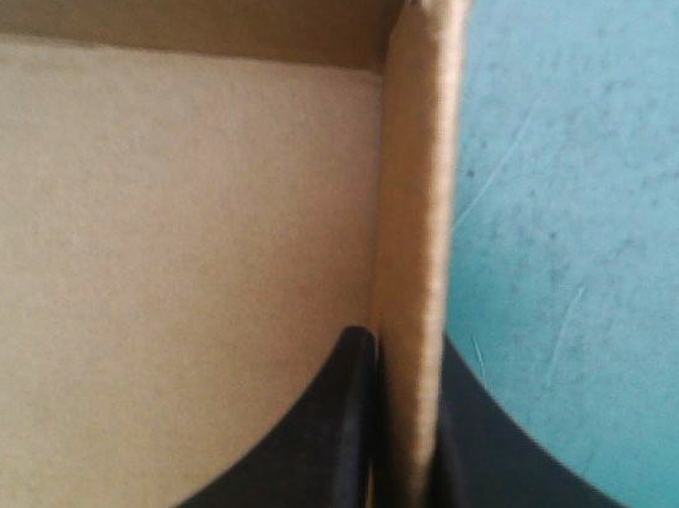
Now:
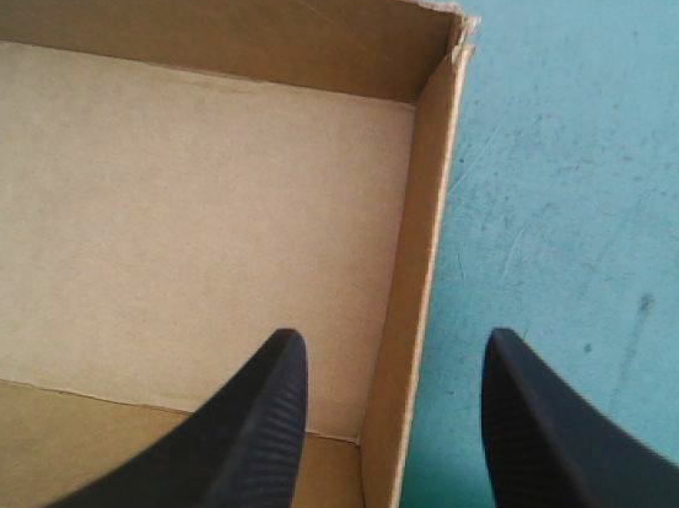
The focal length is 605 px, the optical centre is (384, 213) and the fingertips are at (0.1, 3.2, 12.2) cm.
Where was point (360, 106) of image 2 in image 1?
[280, 80]
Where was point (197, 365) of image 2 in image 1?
out of view
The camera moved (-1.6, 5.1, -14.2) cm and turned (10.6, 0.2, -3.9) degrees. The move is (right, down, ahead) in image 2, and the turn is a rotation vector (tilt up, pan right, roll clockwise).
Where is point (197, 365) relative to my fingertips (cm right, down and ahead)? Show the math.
In image 1: out of view, so can't triangulate
Depth ~ 28.8 cm
Right of the camera = (x - centre x) * depth / focal length = (197 - 384) * 28.8 / 605 = -8.9 cm
Down from the camera = (y - centre y) * depth / focal length = (365 - 213) * 28.8 / 605 = 7.2 cm
From the fingertips = (right, down, depth) - fingertips = (-8.9, 7.2, 28.8) - (0.1, 3.2, 12.2) = (-9.0, 4.0, 16.6) cm
Would the fingertips close on that exact spot? no
